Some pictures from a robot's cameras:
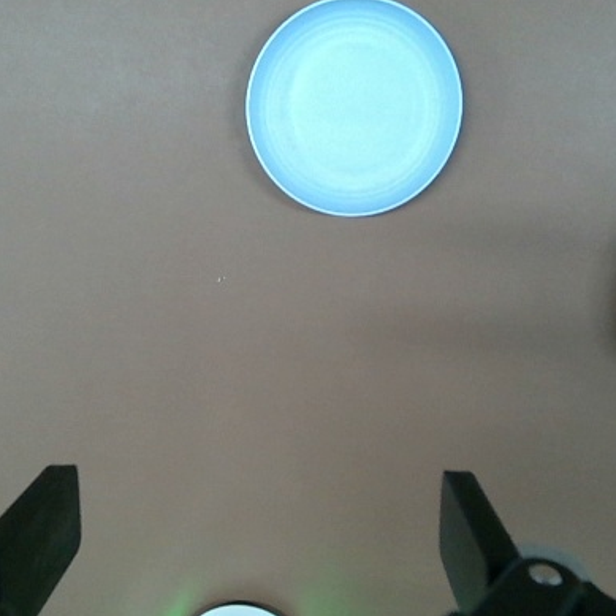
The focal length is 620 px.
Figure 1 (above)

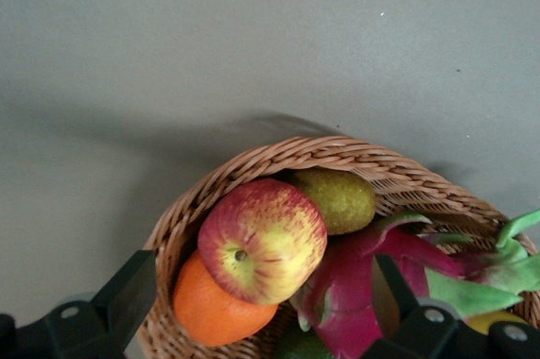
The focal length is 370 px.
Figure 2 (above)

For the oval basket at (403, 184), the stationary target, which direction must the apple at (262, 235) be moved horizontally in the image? right
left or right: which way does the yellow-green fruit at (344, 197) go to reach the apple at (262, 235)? left
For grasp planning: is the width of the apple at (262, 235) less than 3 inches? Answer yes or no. yes
